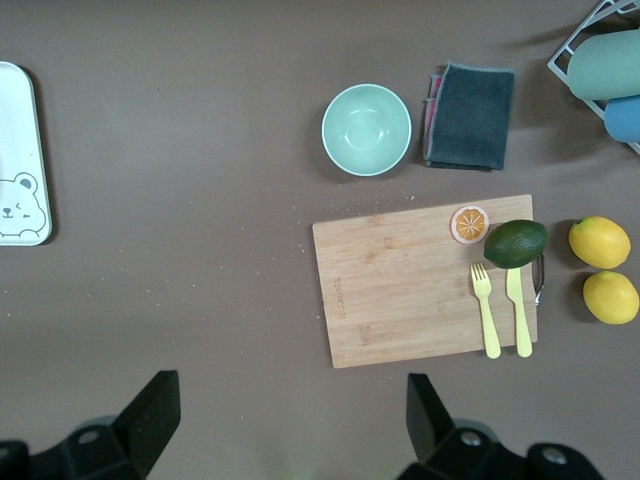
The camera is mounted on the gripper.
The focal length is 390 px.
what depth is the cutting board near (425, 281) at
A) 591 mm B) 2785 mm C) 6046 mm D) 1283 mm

A

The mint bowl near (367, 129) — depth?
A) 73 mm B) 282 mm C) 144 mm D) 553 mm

D

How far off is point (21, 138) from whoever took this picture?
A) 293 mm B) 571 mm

B

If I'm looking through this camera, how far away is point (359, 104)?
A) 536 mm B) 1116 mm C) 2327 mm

A

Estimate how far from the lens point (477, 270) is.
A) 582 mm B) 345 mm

A

